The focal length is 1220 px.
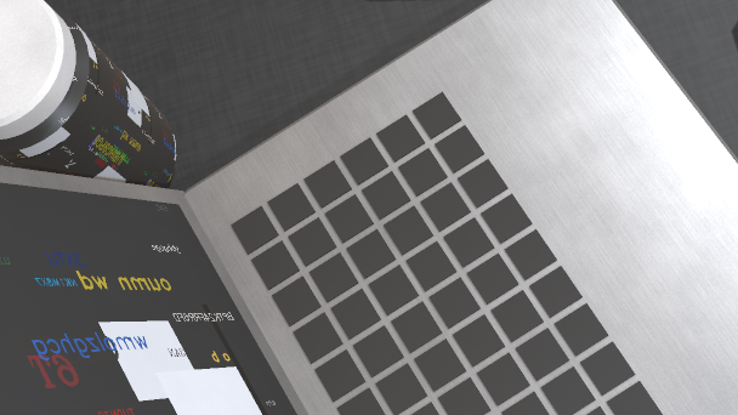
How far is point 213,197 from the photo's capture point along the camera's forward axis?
0.549m

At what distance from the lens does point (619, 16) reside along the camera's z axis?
0.539m

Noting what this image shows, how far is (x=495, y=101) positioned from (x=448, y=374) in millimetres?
122

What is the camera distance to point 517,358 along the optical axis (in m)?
0.504

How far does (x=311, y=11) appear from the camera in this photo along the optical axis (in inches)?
22.85

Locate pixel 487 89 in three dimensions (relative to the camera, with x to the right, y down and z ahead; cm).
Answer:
(5.2, -5.2, 54.0)

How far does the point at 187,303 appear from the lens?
1.622ft

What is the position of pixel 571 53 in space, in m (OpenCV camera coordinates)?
(0.089, -0.068, 0.538)

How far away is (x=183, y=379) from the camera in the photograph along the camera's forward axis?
0.458m

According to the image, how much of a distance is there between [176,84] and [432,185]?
0.454 feet

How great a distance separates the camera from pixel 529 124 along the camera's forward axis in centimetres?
53.2

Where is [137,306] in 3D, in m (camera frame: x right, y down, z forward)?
(-0.087, 0.037, 0.466)

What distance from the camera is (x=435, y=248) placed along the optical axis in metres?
0.523

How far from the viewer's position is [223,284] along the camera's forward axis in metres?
0.527
